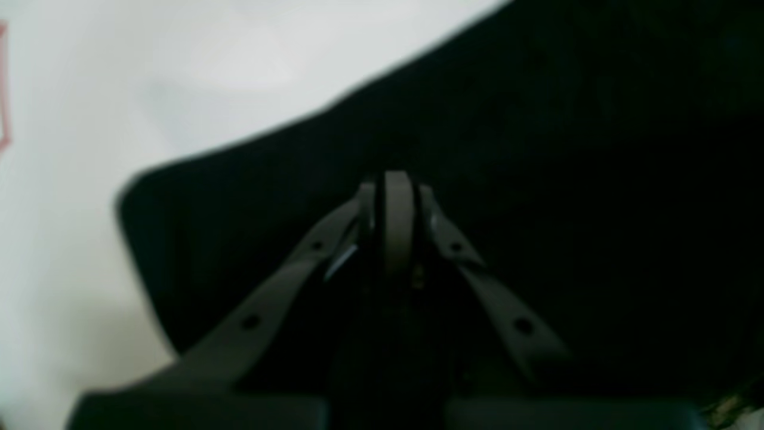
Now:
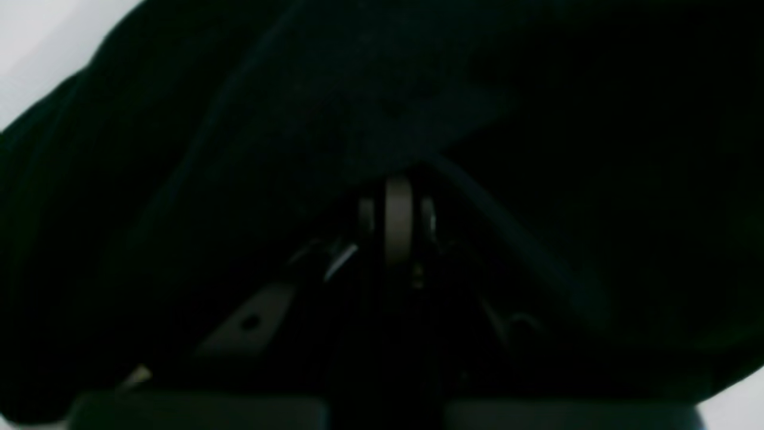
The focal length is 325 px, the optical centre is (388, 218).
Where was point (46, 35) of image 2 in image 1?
[223, 48]
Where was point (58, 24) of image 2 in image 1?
[230, 41]
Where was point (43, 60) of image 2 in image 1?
[221, 62]
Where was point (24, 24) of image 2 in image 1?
[211, 43]
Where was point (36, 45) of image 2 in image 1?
[217, 54]
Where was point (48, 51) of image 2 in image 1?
[224, 56]
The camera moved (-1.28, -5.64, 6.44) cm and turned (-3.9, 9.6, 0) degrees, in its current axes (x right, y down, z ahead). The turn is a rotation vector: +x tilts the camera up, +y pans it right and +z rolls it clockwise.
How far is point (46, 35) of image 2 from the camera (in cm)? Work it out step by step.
Same point in image 1: (223, 48)
Lens distortion: too large to triangulate
Depth by eye: about 11.8 cm
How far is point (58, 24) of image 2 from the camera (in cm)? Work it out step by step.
Same point in image 1: (230, 41)
Lens distortion: too large to triangulate
Depth by eye: about 11.7 cm
